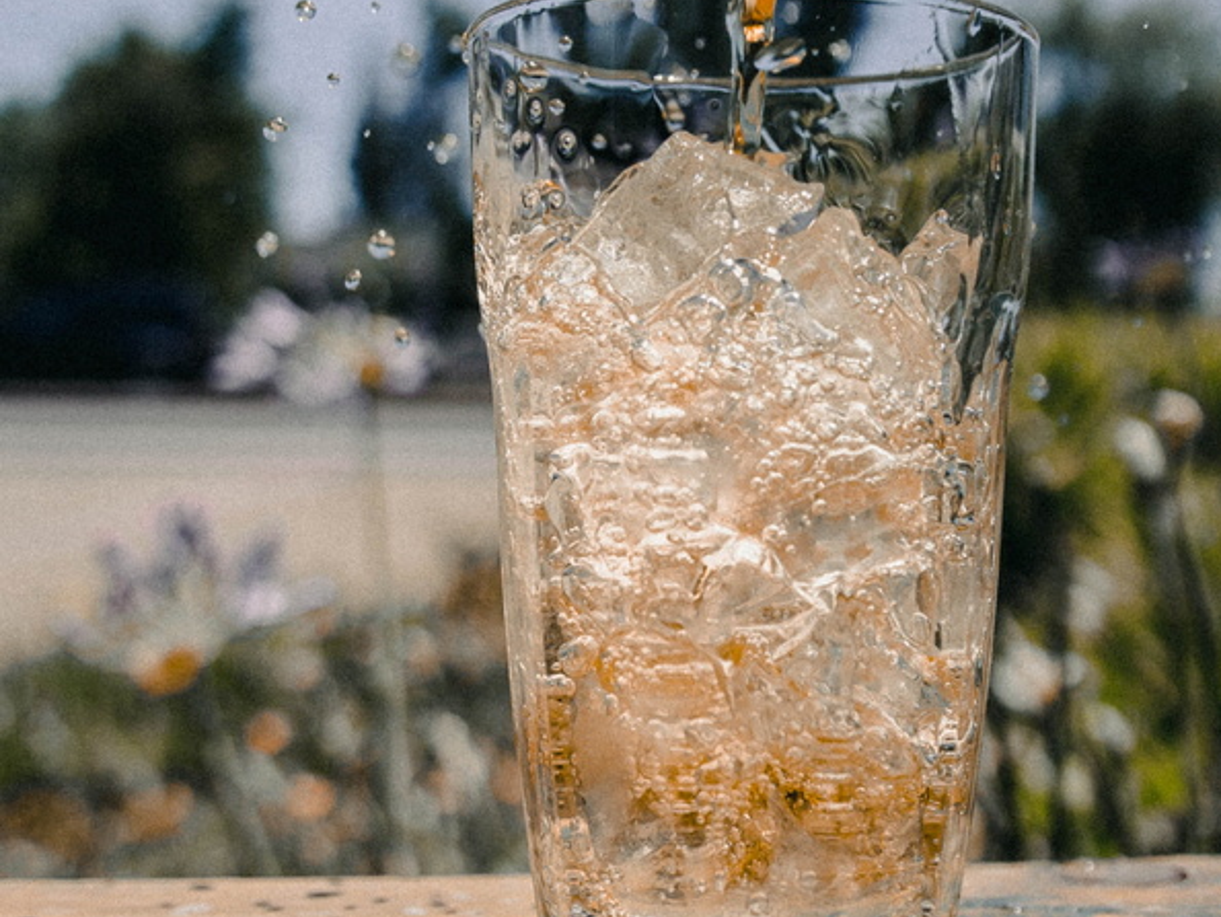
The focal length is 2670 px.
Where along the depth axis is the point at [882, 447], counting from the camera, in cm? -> 38.3 centimetres
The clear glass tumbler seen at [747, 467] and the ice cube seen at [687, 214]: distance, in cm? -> 4.0 centimetres
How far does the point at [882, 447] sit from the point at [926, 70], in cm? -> 6.0 centimetres
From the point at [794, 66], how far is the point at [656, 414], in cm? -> 6.0 centimetres
